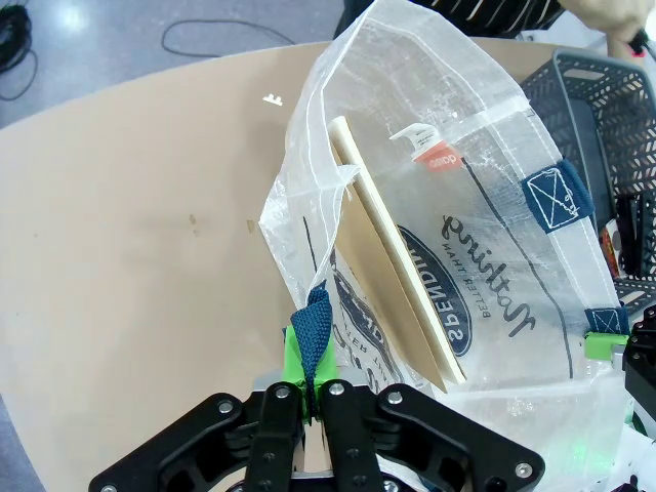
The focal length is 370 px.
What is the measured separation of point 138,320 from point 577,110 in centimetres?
64.7

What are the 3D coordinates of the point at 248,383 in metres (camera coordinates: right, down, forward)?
(-0.082, 0.137, 0.363)

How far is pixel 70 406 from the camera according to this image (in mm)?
327

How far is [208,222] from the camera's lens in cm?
36.0

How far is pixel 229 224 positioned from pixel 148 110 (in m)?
0.16

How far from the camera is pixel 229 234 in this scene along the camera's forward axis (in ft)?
1.19

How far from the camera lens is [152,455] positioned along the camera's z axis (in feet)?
0.26

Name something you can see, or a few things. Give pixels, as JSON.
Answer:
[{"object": "flat tan packet", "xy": [395, 278]}]

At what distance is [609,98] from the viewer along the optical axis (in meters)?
0.41

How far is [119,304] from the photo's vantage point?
0.34 metres

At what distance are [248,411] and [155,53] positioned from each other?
1478mm

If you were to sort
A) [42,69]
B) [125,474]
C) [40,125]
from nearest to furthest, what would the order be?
[125,474] < [40,125] < [42,69]

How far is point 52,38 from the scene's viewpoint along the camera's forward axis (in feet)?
3.58

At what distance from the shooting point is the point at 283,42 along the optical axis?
124.8 cm

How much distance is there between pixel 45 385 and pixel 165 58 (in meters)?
1.26

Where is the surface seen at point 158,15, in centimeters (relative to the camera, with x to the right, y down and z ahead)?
(-67.8, -94.5, 117.1)

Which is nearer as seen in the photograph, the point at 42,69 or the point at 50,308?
the point at 50,308

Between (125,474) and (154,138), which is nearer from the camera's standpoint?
(125,474)
